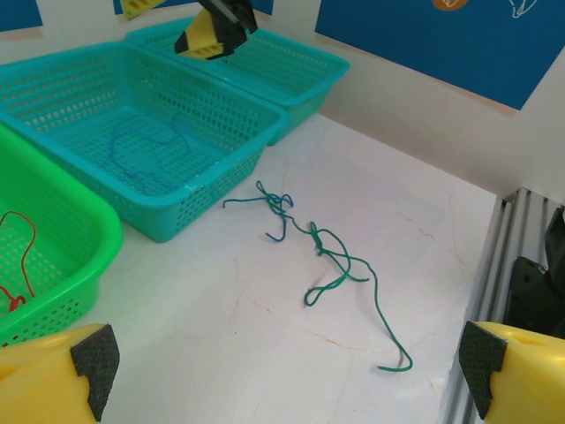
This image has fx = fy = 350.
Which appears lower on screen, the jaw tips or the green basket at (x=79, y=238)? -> the jaw tips
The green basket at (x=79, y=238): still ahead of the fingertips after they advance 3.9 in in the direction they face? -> yes
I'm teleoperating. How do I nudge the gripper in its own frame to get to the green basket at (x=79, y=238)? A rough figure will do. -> left by 21 cm, down by 10 cm and forward by 23 cm
